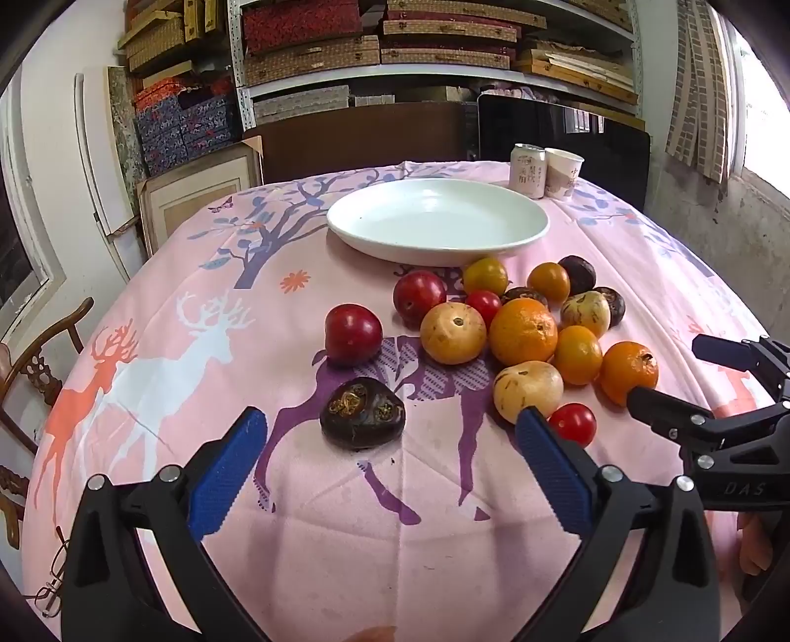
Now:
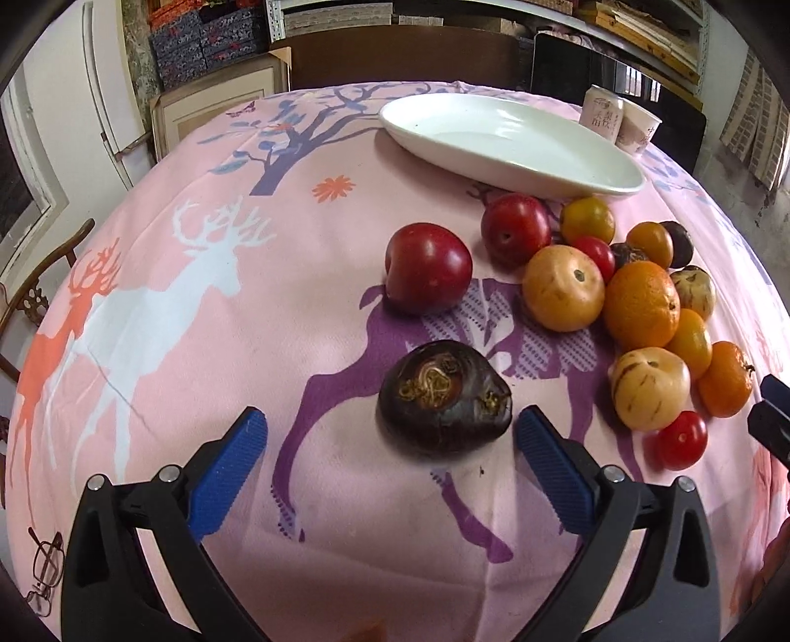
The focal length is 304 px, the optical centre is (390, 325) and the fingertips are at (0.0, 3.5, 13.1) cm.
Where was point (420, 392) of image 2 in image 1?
[341, 407]
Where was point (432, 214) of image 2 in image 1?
[364, 294]
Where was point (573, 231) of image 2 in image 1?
[471, 288]
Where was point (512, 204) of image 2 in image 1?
[411, 280]
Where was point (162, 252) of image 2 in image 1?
[171, 332]
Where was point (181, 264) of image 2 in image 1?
[188, 342]
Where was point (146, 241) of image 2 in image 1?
[158, 323]
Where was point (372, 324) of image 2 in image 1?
[320, 375]
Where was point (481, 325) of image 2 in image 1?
[394, 368]
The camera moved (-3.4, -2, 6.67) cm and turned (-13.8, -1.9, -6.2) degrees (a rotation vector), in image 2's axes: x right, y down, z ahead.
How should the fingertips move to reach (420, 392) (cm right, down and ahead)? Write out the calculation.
Same point in image 1: (341, 407)
Lens distortion: small
With the camera's turn undone = (341, 407) rotated by (13.8, 1.9, 6.2) degrees = (348, 327)
Shift in x = 348 - 420 = -72 px
Pixels from centre = 348 - 390 = -42 px
Depth = (focal length · move right - pixels from centre · move ahead) / shift = (304 · (-3.4) - (-42) · 6.67) / (-72) = (-1033.6 - (-280.14)) / (-72) = -753.46 / (-72) = 10.5 cm
Right of the camera = (x - centre x) · depth / focal length = (420 - 390) · 10.5 / 304 = 1.0 cm
Down from the camera = (y - centre y) · depth / focal length = (392 - 325) · 10.5 / 304 = 2.3 cm
Offset = (right, down, depth) - fingertips = (1.0, 2.3, 10.5) - (0.0, 3.5, 13.1) = (1.0, -1.2, -2.6) cm
Between the fingers? no
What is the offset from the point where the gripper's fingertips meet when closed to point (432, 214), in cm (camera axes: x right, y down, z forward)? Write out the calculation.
Same point in image 1: (364, 294)
Lens distortion: small
With the camera's turn undone = (364, 294) rotated by (13.8, 1.9, 6.2) degrees = (381, 215)
Shift in x = 381 - 432 = -51 px
Pixels from centre = 381 - 390 = -9 px
Depth = (focal length · move right - pixels from centre · move ahead) / shift = (304 · (-3.4) - (-9) · 6.67) / (-51) = (-1033.6 - (-60.03)) / (-51) = -973.57 / (-51) = 19.1 cm
Right of the camera ≈ 2.8 cm
Down from the camera ≈ -7.3 cm
Offset = (right, down, depth) - fingertips = (2.8, -7.3, 19.1) - (0.0, 3.5, 13.1) = (2.8, -10.8, 6.0) cm
Between the fingers? no
